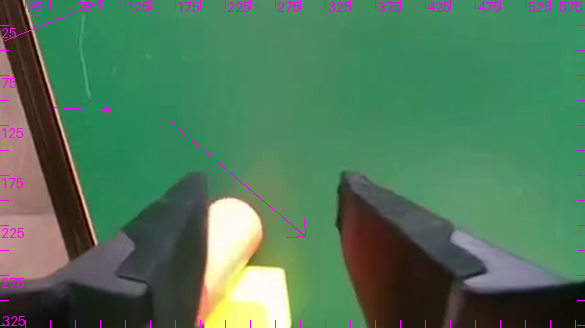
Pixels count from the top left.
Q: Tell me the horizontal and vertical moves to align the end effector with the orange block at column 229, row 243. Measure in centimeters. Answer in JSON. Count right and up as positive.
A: {"right_cm": -1.3, "up_cm": -6.1}
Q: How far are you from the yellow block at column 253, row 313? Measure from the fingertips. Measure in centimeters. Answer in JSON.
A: {"answer_cm": 10.2}
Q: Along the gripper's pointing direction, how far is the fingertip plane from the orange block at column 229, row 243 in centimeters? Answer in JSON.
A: {"answer_cm": 6.2}
